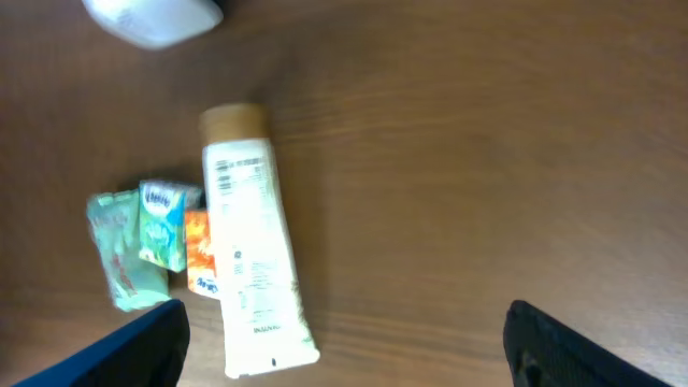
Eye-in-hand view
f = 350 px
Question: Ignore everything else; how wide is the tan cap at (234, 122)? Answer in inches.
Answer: ~1.0 in.

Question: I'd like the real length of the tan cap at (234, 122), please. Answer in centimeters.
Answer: ~5.1 cm.

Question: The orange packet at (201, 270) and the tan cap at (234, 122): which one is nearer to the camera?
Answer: The tan cap.

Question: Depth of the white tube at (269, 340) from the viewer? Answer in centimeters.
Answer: ~27.2 cm.

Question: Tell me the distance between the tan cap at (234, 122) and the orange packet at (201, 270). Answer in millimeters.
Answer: ~135 mm.

